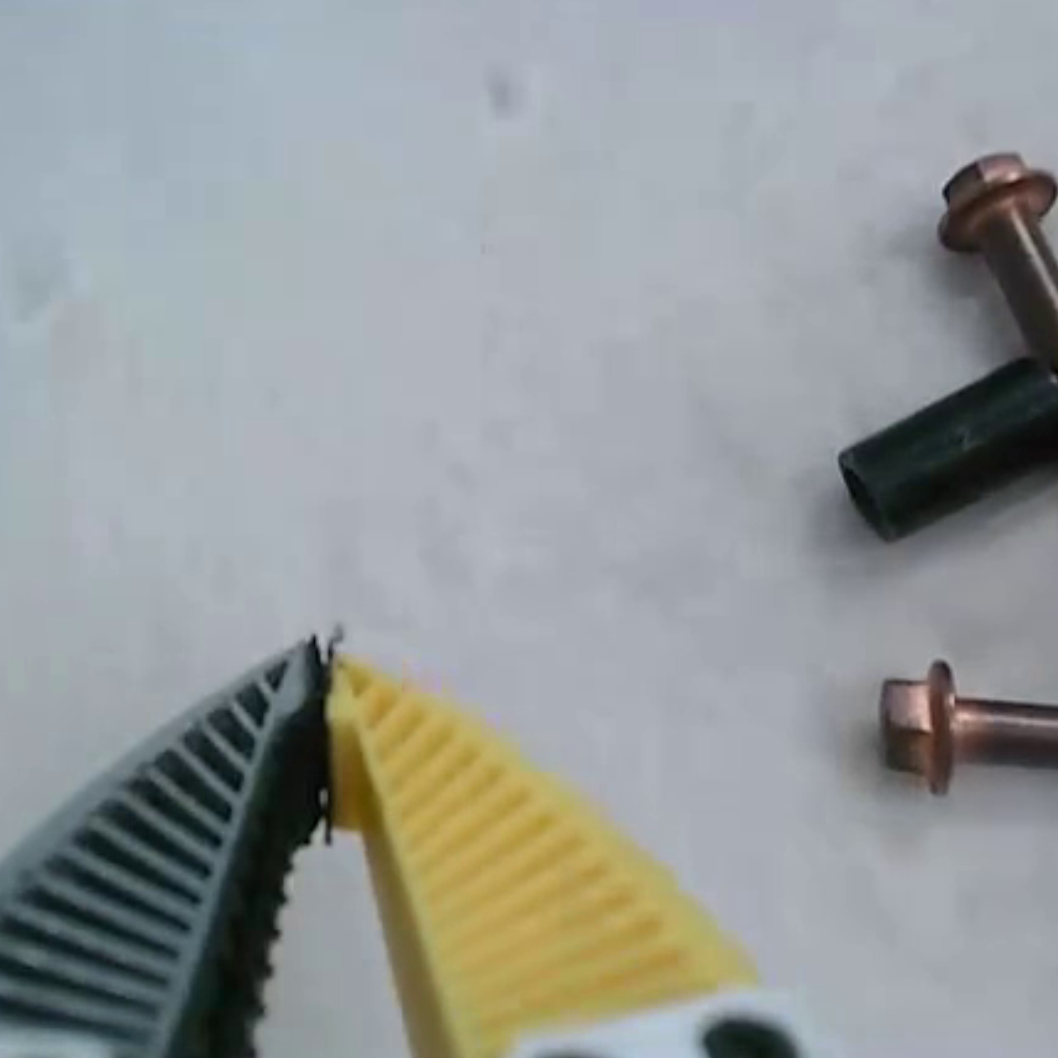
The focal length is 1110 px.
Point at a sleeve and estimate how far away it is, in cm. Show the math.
Location: (963, 450)
Edges: (938, 399), (983, 490)
Apparent size = √((983 - 938)² + (490 - 399)²) = 102 px
Actual size ≈ 1.8 cm
Depth = focal length × actual size / apparent size = 1110 × 1.8 / 102 = 19.6 cm
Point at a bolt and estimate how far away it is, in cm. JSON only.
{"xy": [1032, 731], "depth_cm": 17.6}
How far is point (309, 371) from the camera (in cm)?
27.4
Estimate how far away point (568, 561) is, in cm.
22.5
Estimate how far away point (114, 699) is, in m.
0.265
